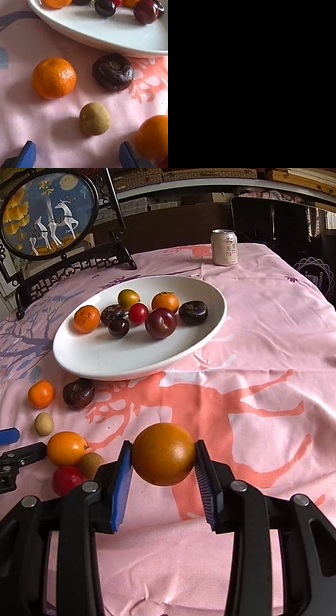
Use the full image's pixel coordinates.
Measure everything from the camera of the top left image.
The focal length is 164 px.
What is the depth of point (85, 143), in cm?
12.9
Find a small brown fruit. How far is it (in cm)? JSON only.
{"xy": [94, 119], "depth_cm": 11.9}
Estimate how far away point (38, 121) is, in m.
0.133
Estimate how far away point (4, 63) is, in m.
0.158
